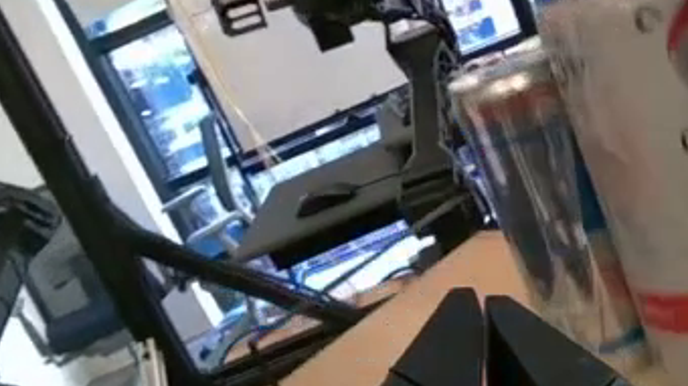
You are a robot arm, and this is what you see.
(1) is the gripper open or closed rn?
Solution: Closed, or very nearly
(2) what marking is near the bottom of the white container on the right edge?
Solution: There's a red band around its lower part.
(3) Of the two, the spot at (314,148) and the spot at (413,93), which is closest to the camera?
Solution: In the depth comparison of the spot at (314,148) and the spot at (413,93), the closer one is the spot at (413,93).
(4) depth of the thin black bar @ (15,104)
Solution: The photo places the thin black bar @ (15,104) at a depth of 73.0 centimetres.
(5) Is the spot at (470,81) set back farther from the camera than the spot at (397,300)?
Solution: No
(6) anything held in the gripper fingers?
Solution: No, there's nothing visible between the black fingers.
